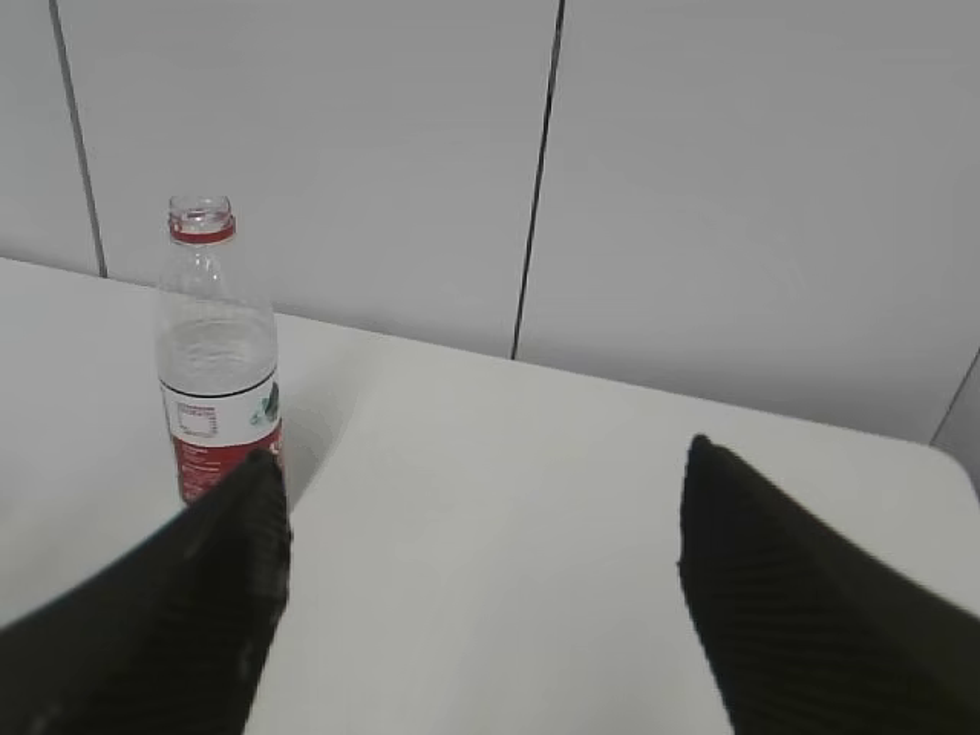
1. Tell me how far into the scene the bottle sits, measured from the camera.
39.5 centimetres or so.
2. left or right of the gripper, the bottle?
Left.
